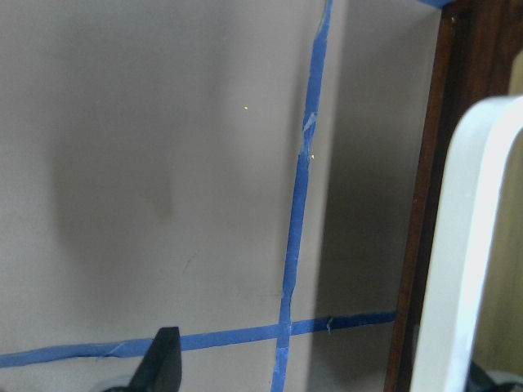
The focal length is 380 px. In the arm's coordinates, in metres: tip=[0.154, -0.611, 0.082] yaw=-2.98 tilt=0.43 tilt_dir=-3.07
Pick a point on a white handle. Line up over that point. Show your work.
White handle: pixel (461, 244)
Spot straight below the gripper: (225, 269)
Error right in the picture ≈ 0.052 m
Error up in the picture ≈ 0.041 m
Picture right, in the arm's axes = (cos(yaw), sin(yaw)) = (cos(-2.98), sin(-2.98)) = (-0.987, -0.161)
Picture up, in the arm's axes = (-sin(yaw), cos(yaw)) = (0.161, -0.987)
Move = error right × picture right + error up × picture up = 0.052 × (-0.987, -0.161) + 0.041 × (0.161, -0.987) = (-0.045, -0.049) m
Goal = tip + move = (0.154, -0.611) + (-0.045, -0.049) = (0.109, -0.660) m
Length of the move = √((-0.045)² + (-0.049)²) = 0.067 m
Already lined up (within 0.02 m)? 0.067 ≥ 0.02, so no
